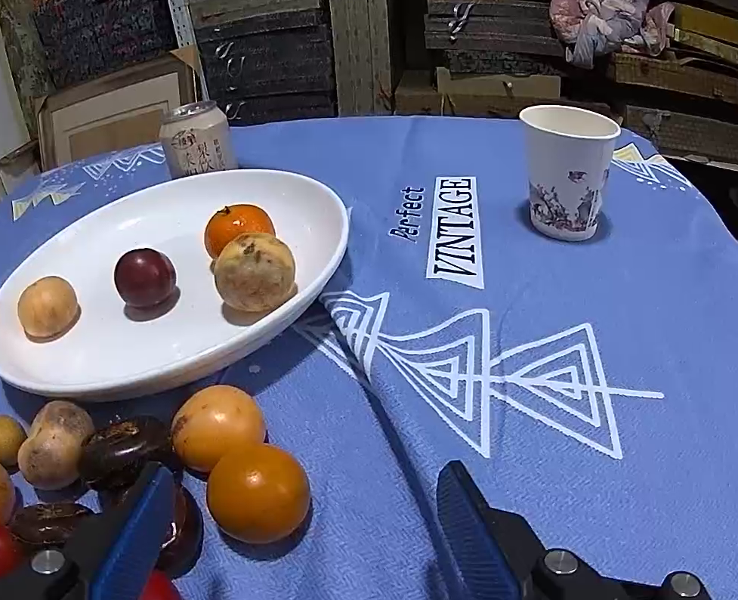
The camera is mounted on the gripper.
(1) In this picture, how far from the camera is the white oval plate at (93, 355)? Measure in centimeters.
Solution: 23.7
(2) Please report the distance between the lens and the spot at (288, 144). Measure in centimeters.
Solution: 48.8
(3) How far is the spot at (149, 62) from where the picture was taken? Measure in centimeters.
Solution: 115.0
(4) the drink can at (195, 140) vs the orange fruit at (258, 493), which is further away
Solution: drink can
(5) How far is the paper cup at (568, 181) from where the picture was taken? Measure in centimeters.
Solution: 28.5
(6) From the camera, how far is the spot at (317, 262)? Measure in centimeters.
Solution: 27.2
(7) What's the length of the vector from the orange fruit at (258, 493) to the white oval plate at (93, 355)? Measure in centimeters.
Solution: 16.1
(8) Work out how far the spot at (377, 351) is from the camera's viewpoint. Measure in centimeters.
Solution: 21.5
